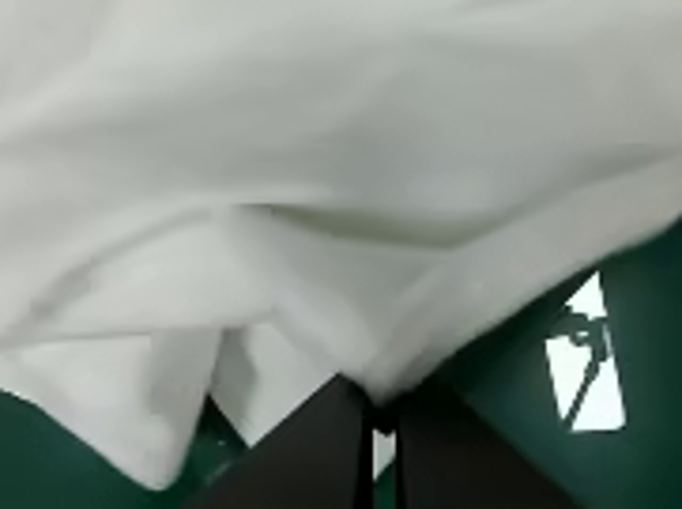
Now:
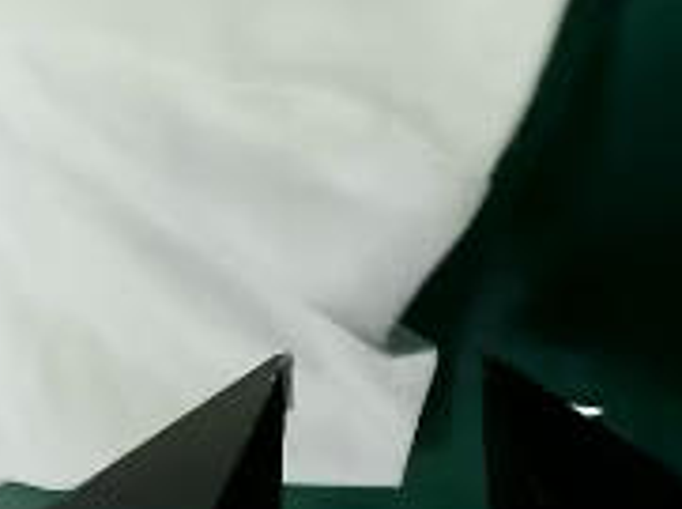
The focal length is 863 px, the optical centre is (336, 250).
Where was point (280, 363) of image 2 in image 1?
on the gripper
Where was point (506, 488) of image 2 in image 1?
on the gripper
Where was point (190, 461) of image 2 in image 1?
on the gripper
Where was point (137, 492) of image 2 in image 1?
on the gripper
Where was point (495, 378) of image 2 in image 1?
on the gripper
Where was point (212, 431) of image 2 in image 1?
on the gripper
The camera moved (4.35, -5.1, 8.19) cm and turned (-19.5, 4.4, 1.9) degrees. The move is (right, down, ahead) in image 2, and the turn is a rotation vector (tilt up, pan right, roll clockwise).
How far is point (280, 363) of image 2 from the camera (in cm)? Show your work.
In image 1: it moves with the camera, so can't triangulate
Depth ≈ 16.1 cm
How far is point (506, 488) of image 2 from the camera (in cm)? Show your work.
In image 1: it moves with the camera, so can't triangulate
Depth ≈ 14.3 cm
